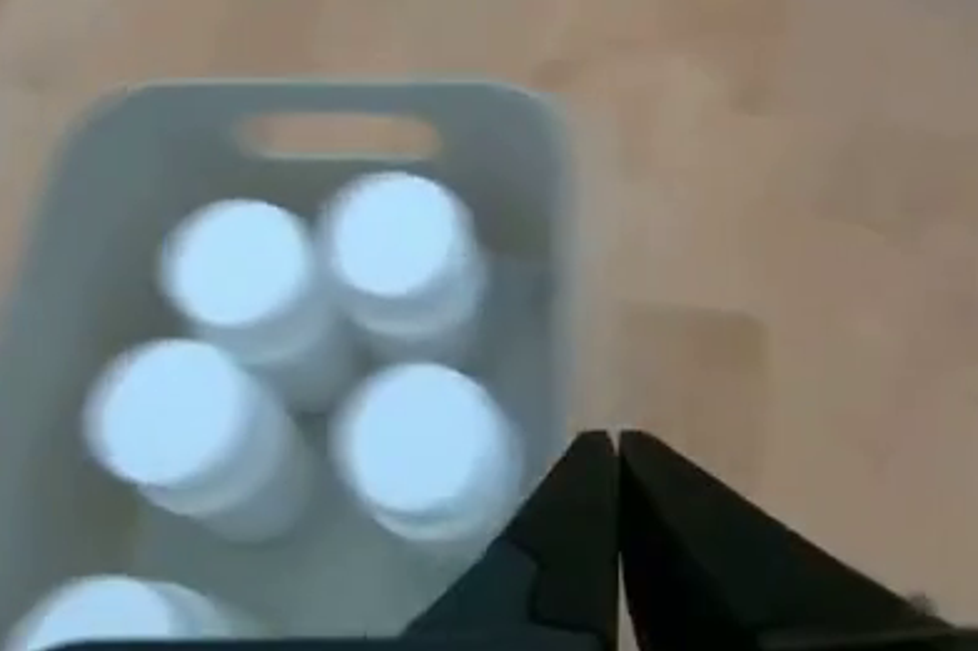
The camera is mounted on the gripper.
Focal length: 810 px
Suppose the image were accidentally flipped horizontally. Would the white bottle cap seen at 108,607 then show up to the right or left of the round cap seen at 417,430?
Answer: right
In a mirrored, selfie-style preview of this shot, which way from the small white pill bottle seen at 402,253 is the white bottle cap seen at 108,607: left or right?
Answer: right
